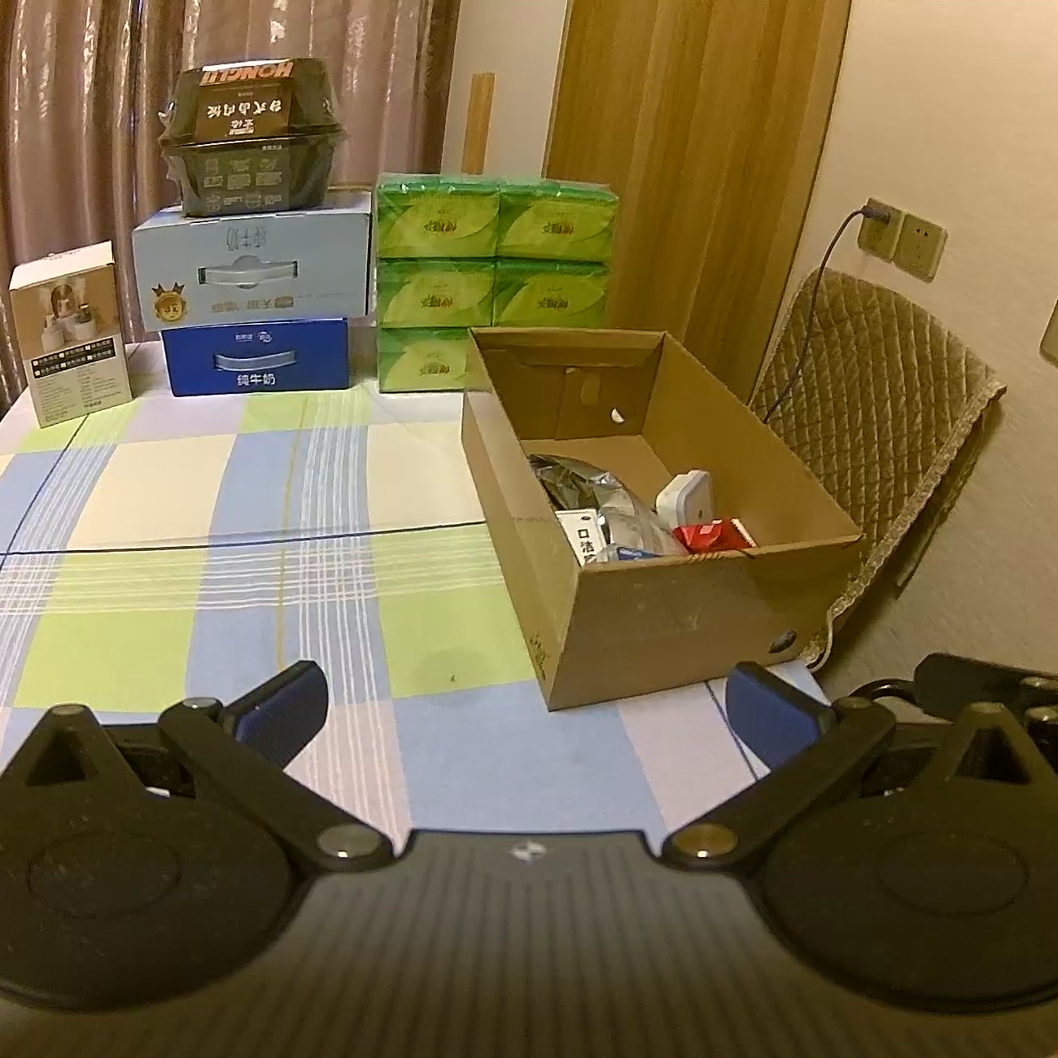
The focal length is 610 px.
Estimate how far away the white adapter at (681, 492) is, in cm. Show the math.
True size ≈ 4.4 cm
Opposite edges: (678, 474), (689, 524)
Size in pixels = sqrt((689 - 678)^2 + (524 - 474)^2) = 51 px
Depth = focal length * true size / size in pixels = 610 * 4.4 / 51 = 52.6 cm
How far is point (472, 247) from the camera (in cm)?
61.6
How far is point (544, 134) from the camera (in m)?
0.764
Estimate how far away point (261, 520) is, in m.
0.507
